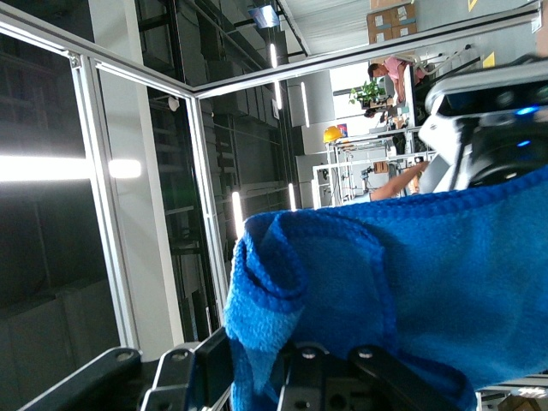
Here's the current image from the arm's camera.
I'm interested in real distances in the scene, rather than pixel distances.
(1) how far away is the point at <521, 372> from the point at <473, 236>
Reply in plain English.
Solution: In the real scene, the point at <473, 236> and the point at <521, 372> are separated by 64 millimeters, point to point.
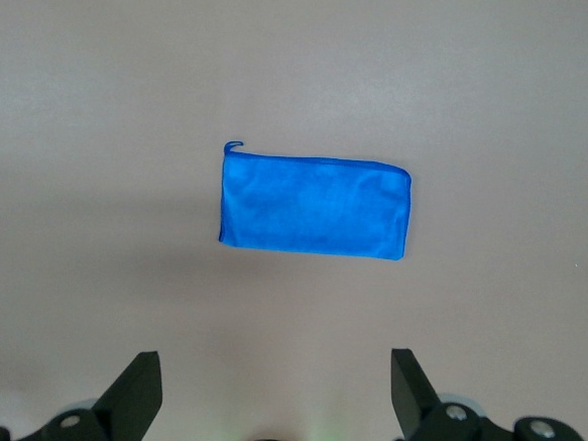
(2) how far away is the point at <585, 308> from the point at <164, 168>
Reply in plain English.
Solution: In the real scene, the point at <164, 168> and the point at <585, 308> are separated by 726 millimeters, point to point.
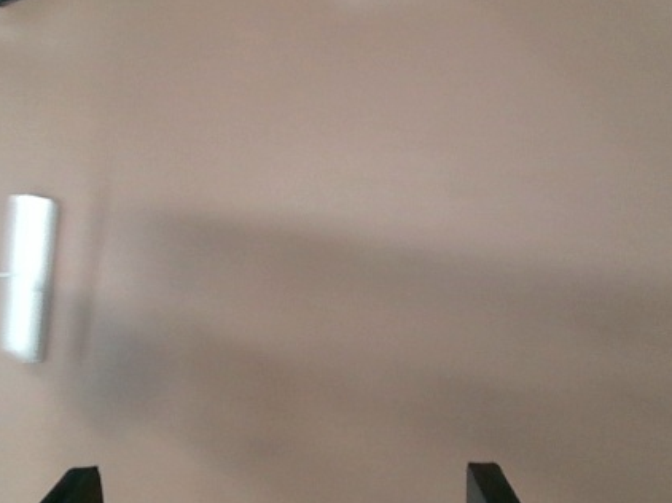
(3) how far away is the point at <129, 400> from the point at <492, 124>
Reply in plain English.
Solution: In the real scene, the point at <492, 124> and the point at <129, 400> are separated by 557 millimeters, point to point.
